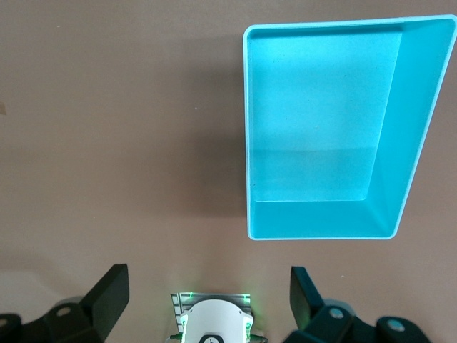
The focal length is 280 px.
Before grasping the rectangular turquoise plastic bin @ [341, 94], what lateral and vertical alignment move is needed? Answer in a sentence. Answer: For a straight-on approach to the rectangular turquoise plastic bin, shift the end effector 19.2 centimetres right and 15.1 centimetres up.
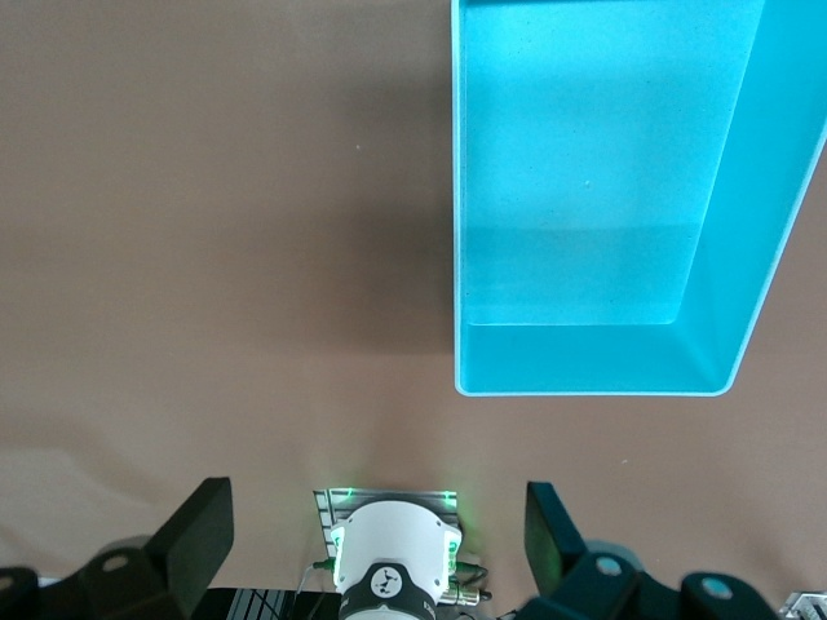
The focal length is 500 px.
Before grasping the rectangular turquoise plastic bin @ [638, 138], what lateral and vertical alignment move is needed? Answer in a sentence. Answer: For a straight-on approach to the rectangular turquoise plastic bin, shift the end effector 20.1 centimetres right and 17.5 centimetres up.
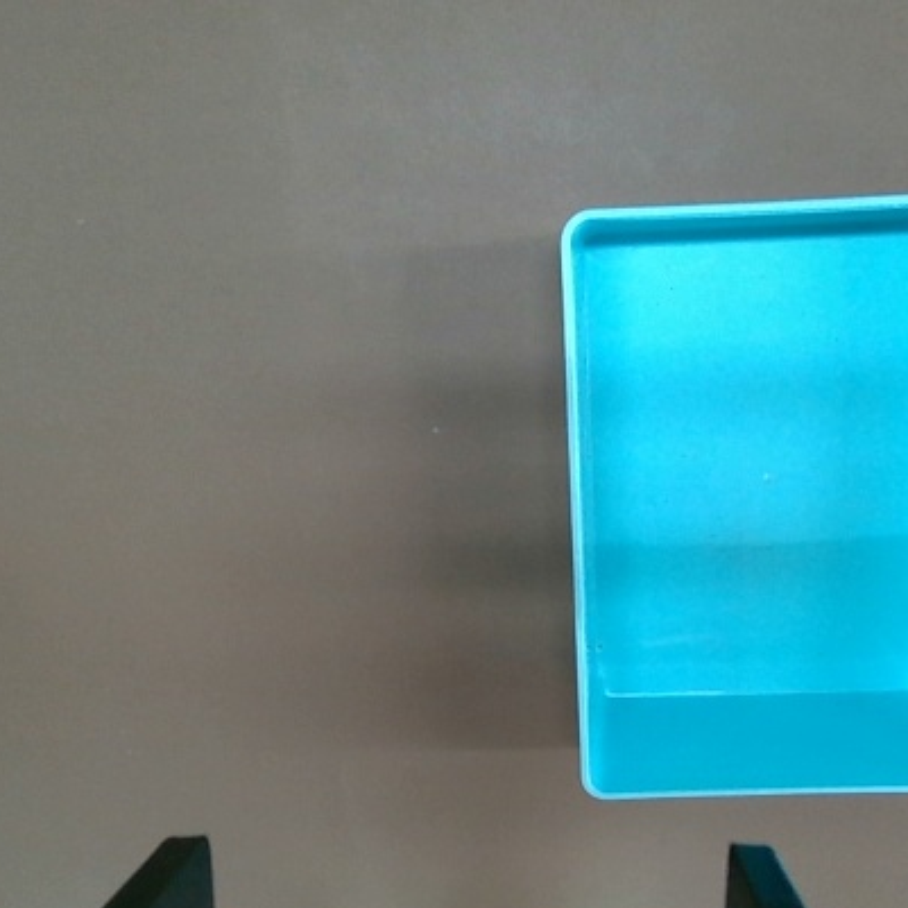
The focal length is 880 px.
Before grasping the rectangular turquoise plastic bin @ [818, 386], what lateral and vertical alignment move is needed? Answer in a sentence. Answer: For a straight-on approach to the rectangular turquoise plastic bin, shift the end effector 18.2 centimetres right and 11.3 centimetres up.
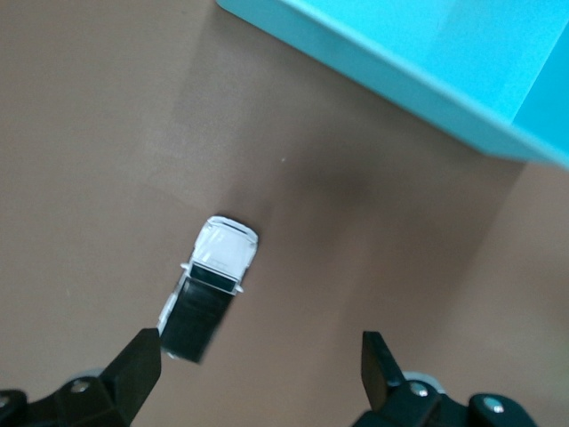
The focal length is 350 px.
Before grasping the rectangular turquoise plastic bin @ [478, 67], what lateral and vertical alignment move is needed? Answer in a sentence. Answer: For a straight-on approach to the rectangular turquoise plastic bin, shift the end effector 19.4 centimetres right and 18.0 centimetres up.
